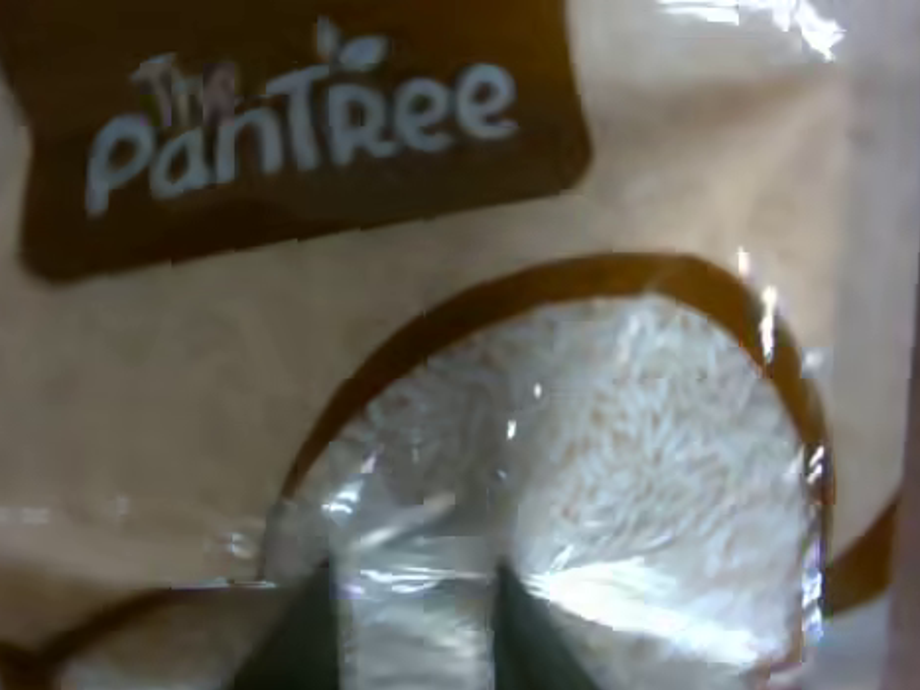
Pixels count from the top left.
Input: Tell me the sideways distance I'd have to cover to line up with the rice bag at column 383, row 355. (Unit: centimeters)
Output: 0.5 cm left
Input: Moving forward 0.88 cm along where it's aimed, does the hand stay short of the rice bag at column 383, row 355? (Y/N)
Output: Y
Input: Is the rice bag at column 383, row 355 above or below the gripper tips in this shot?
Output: Above
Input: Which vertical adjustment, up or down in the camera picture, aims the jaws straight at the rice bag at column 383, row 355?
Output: Up
